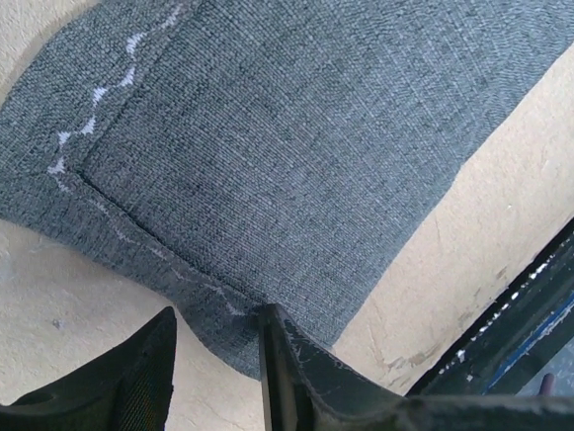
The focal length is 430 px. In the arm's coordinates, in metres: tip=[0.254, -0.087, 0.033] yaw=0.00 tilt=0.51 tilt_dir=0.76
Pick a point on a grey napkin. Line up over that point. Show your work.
Grey napkin: at (229, 140)
Spot straight below the gripper: (213, 294)
Error right in the image ≈ 0.008 m
Error up in the image ≈ 0.056 m
Image right, in the arm's axes = (cos(yaw), sin(yaw)) = (cos(0.00), sin(0.00)) = (1.000, 0.000)
Image up, in the arm's axes = (-sin(yaw), cos(yaw)) = (0.000, 1.000)
Move = error right × image right + error up × image up = 0.008 × (1.000, 0.000) + 0.056 × (0.000, 1.000) = (0.008, 0.056) m
Goal = tip + move = (0.254, -0.087) + (0.008, 0.056) = (0.262, -0.031) m
Length of the move = √(0.008² + 0.056²) = 0.057 m
Lined up before moving (within 0.02 m)? 0.057 ≥ 0.02, so no
